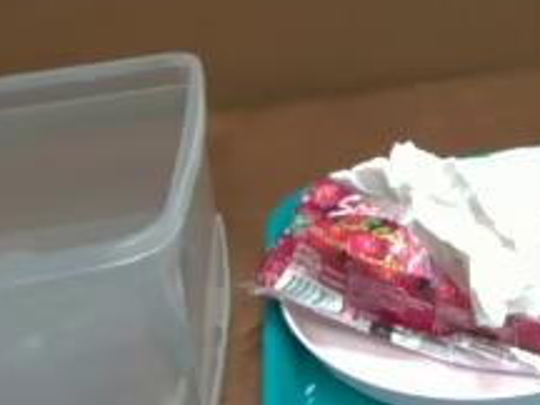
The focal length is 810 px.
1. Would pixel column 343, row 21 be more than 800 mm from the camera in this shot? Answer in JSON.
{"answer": false}
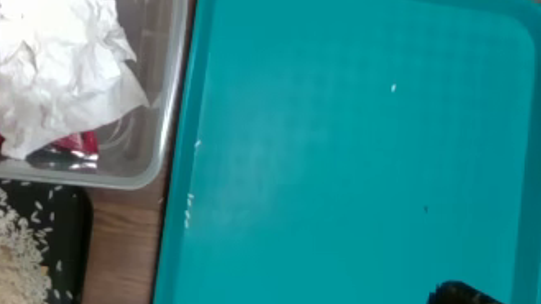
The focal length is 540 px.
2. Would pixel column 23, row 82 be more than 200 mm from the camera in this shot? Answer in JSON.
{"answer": true}
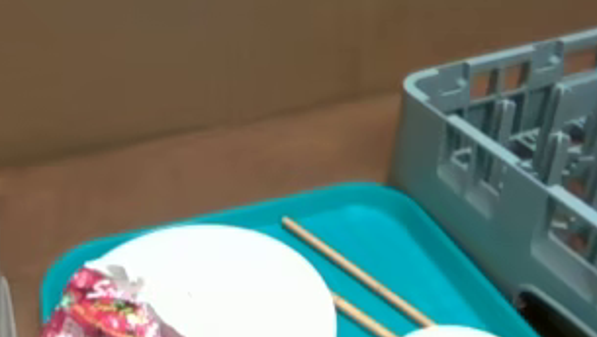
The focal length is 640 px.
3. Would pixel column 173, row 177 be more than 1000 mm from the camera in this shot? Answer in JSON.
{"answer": false}
